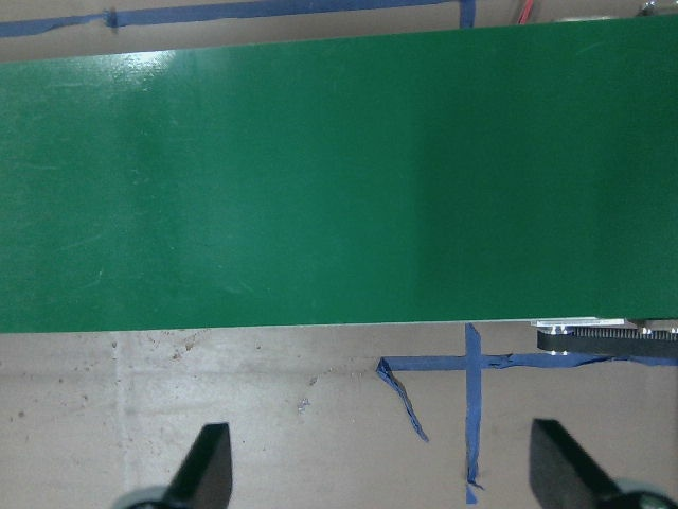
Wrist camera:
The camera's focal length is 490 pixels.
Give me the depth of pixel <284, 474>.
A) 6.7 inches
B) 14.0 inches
B)
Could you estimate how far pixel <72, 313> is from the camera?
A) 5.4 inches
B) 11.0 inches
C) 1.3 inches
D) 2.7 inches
B)
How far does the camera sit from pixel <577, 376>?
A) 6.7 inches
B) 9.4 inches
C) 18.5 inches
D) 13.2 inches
D)
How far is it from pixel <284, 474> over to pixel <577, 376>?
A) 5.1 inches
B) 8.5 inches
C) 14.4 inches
B)
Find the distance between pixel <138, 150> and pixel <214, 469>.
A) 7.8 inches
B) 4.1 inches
A)
